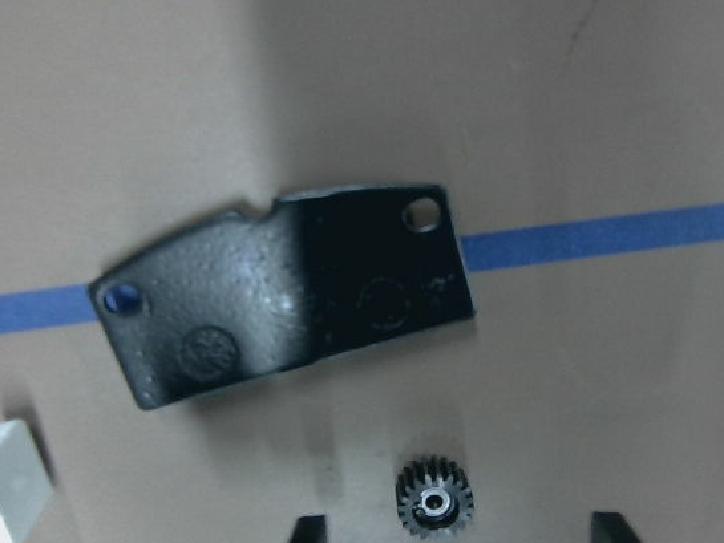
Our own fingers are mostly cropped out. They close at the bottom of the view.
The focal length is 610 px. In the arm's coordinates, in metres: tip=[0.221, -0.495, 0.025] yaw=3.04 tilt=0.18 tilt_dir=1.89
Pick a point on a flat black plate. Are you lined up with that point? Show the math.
Flat black plate: at (286, 312)
Where the gripper would land: (443, 482)
Gap right in the picture ≈ -0.043 m
Gap up in the picture ≈ 0.057 m
Picture right, in the arm's axes = (cos(yaw), sin(yaw)) = (cos(3.04), sin(3.04)) = (-0.995, 0.101)
Picture up, in the arm's axes = (-sin(yaw), cos(yaw)) = (-0.101, -0.995)
Move = gap right * picture right + gap up * picture up = -0.043 * (-0.995, 0.101) + 0.057 * (-0.101, -0.995) = (0.037, -0.061) m
New position = tip + move = (0.221, -0.495) + (0.037, -0.061) = (0.258, -0.556) m
Distance to move = sqrt(0.037^2 + (-0.061)^2) = 0.071 m
Lined up (within 0.02 m)? 0.071 >= 0.02, so no
